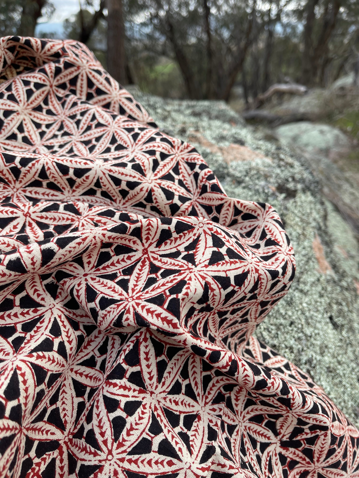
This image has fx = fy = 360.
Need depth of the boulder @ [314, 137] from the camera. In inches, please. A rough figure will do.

133 in

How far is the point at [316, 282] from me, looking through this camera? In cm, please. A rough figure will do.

198 cm

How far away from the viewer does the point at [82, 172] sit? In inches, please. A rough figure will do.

61 in

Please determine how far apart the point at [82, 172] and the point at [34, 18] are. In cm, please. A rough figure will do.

327 cm

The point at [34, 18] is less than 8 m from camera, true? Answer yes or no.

yes

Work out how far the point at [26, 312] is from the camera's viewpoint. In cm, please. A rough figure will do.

139 cm

